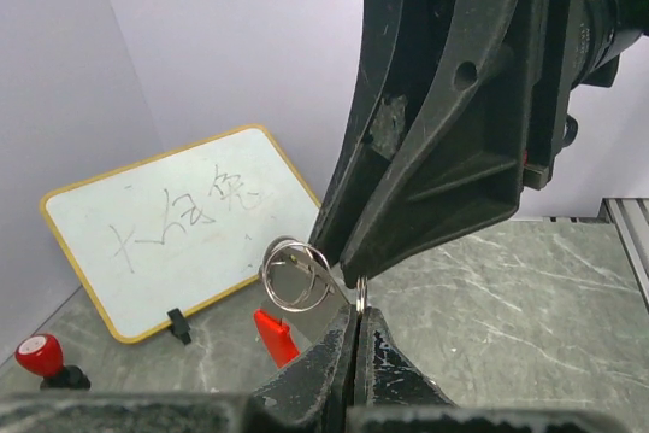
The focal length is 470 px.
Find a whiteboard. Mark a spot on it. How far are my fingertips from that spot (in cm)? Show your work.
Where the fingertips would meet: at (385, 323), depth ≈ 14.9 cm
Whiteboard: at (164, 233), depth ≈ 57.1 cm
Forward = object depth - fingertip depth = 57.1 - 14.9 = 42.2 cm
Right of the fingertips ≈ -26.5 cm
Down from the fingertips ≈ -5.6 cm
Distance = √(forward² + right² + down²) = √(42.2² + (-26.5)² + (-5.6)²) = 50.1 cm
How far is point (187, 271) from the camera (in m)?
0.560
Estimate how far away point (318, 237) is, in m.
0.176
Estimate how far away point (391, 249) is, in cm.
17.4
